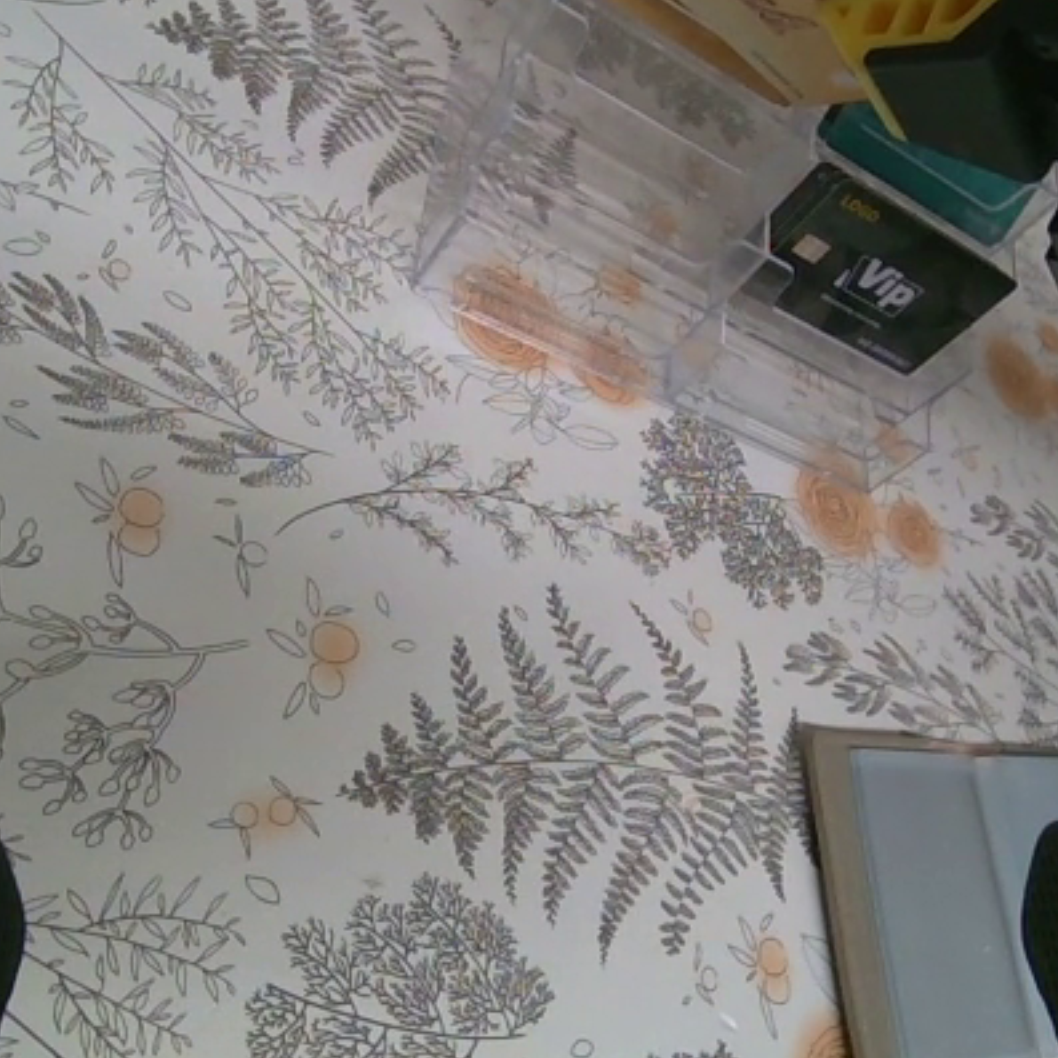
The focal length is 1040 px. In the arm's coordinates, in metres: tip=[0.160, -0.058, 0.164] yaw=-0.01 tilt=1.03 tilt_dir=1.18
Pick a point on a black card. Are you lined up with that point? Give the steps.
Black card: at (878, 281)
Where the gripper would land if lowered vertically: (123, 956)
Error right in the image ≈ 0.208 m
Error up in the image ≈ 0.214 m
Image right, in the arm's axes = (cos(yaw), sin(yaw)) = (cos(-0.01), sin(-0.01)) = (1.000, -0.010)
Image up, in the arm's axes = (-sin(yaw), cos(yaw)) = (0.010, 1.000)
Move = error right × image right + error up × image up = 0.208 × (1.000, -0.010) + 0.214 × (0.010, 1.000) = (0.210, 0.212) m
Goal = tip + move = (0.160, -0.058) + (0.210, 0.212) = (0.370, 0.154) m
Distance to move = √(0.210² + 0.212²) = 0.298 m
Lined up (within 0.02 m)? 0.298 ≥ 0.02, so no
